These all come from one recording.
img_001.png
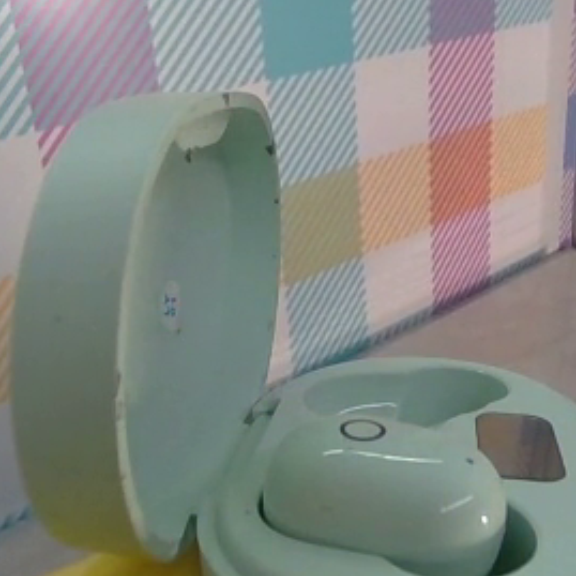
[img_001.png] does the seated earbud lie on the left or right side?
Right.
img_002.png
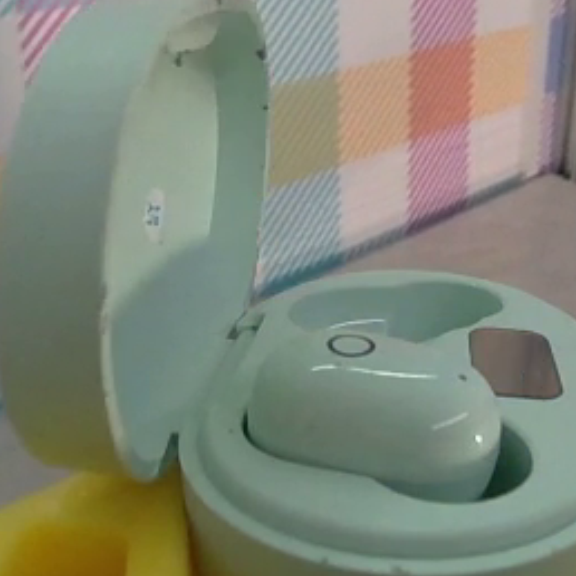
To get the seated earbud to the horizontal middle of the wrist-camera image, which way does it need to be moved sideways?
Left.
